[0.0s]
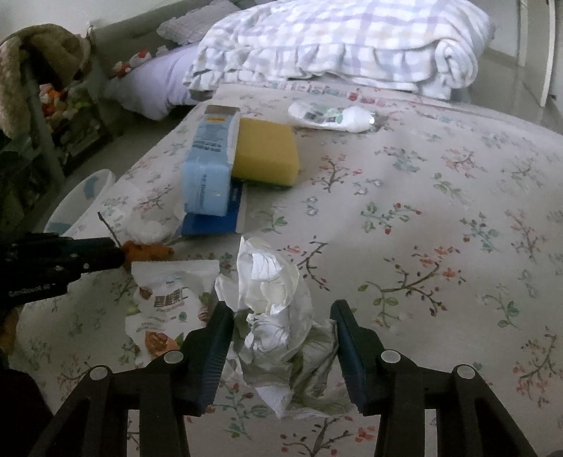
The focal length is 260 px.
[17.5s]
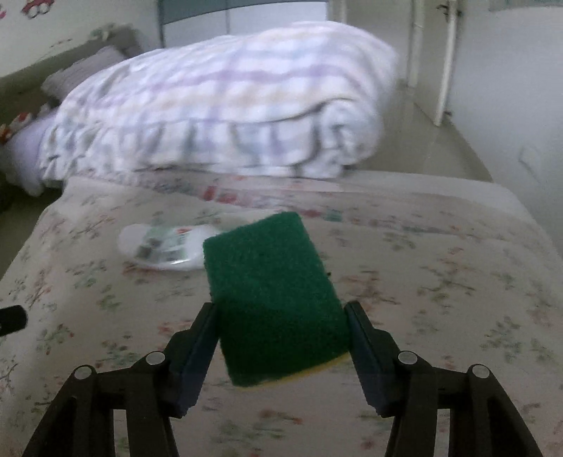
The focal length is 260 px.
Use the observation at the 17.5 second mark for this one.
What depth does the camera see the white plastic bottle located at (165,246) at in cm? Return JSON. {"answer_cm": 21.7}
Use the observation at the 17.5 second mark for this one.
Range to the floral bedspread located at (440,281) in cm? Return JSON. {"answer_cm": 20.4}
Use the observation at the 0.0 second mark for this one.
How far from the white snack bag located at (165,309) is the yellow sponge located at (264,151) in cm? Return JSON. {"answer_cm": 15.8}
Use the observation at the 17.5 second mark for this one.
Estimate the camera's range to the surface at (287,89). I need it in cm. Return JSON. {"answer_cm": 22.7}
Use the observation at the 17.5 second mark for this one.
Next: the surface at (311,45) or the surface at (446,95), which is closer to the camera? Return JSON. {"answer": "surface at (311,45)"}
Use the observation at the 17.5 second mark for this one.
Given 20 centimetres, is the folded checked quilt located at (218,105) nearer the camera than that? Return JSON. {"answer": false}
